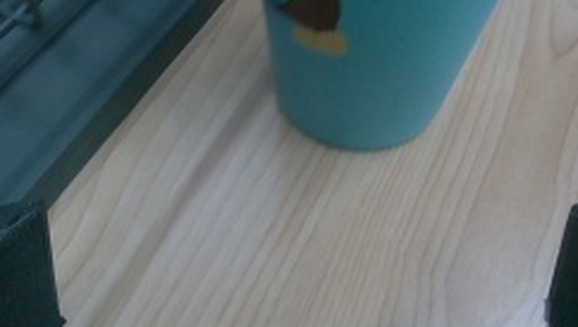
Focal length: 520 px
what depth is pixel (218,94) at
(Unit: cm) Answer in a sentence.
=> That's 19.6 cm.
Pixel (130,306) is how far from the camera (cm)? Answer in a sentence.
=> Pixel (130,306) sits about 14.6 cm away.
Where in the image do you see the cup, and how far from the camera (in cm)?
=> (388,27), 13.5 cm
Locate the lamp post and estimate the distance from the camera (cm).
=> This image doesn't seem to have a lamp post in it.
